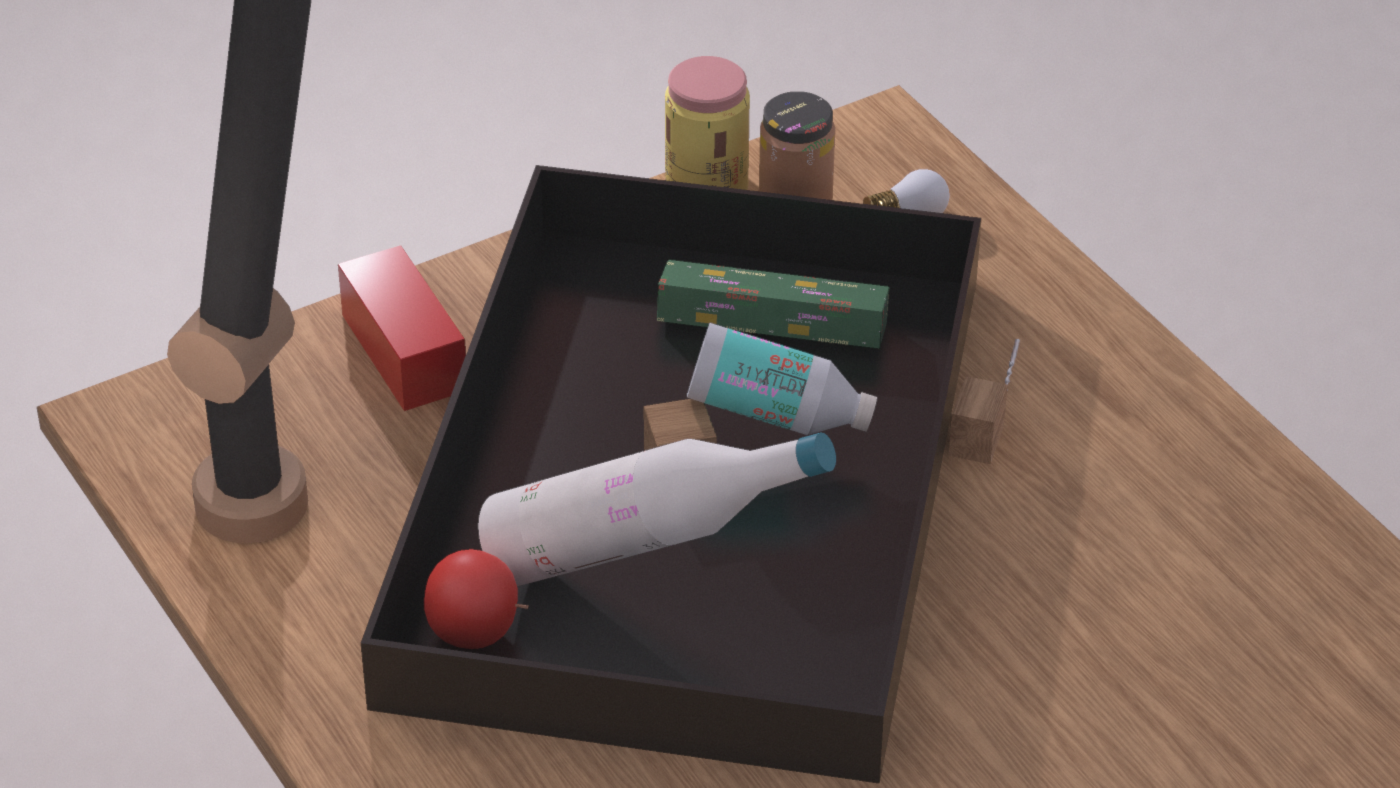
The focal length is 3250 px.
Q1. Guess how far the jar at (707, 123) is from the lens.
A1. 2.90m.

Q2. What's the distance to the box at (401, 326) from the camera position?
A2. 2.75m.

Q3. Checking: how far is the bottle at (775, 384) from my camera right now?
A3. 2.65m.

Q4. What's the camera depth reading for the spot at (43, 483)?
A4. 3.60m.

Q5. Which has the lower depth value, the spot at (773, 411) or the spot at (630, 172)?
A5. The spot at (773, 411).

